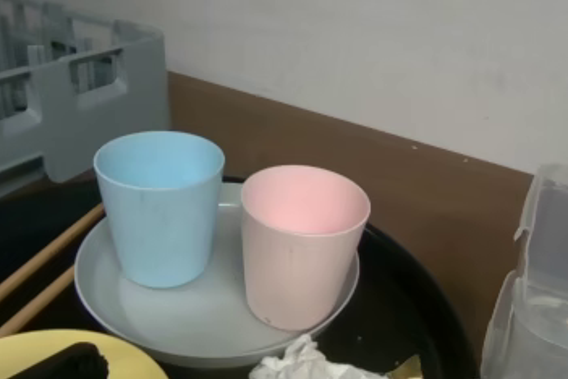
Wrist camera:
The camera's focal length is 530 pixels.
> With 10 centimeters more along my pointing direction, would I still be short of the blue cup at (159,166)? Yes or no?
Yes.
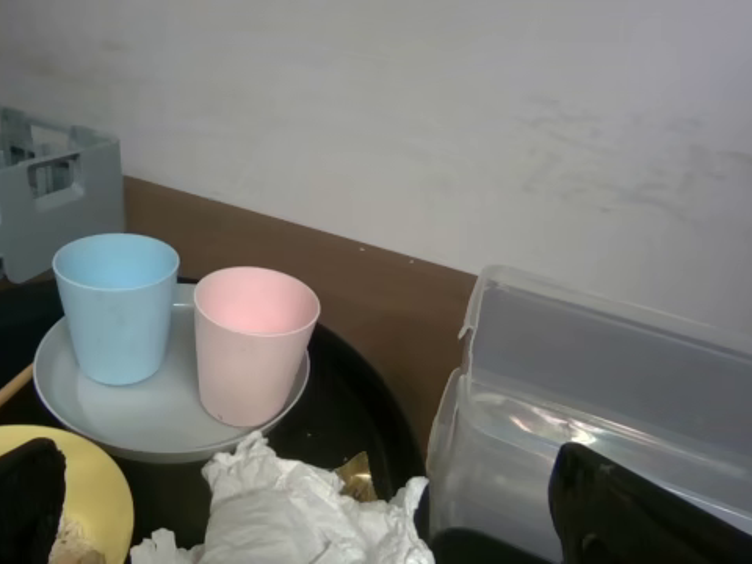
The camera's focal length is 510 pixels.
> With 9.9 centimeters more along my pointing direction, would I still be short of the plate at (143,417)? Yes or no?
Yes.
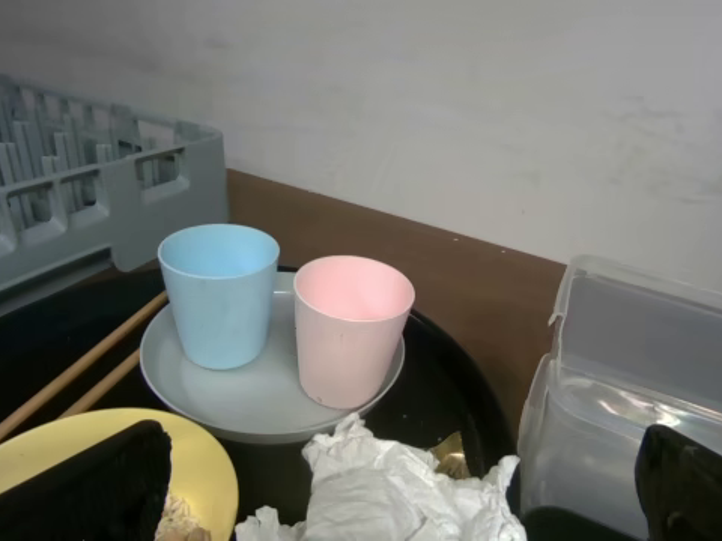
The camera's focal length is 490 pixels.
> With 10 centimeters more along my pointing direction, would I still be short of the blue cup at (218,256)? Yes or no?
Yes.
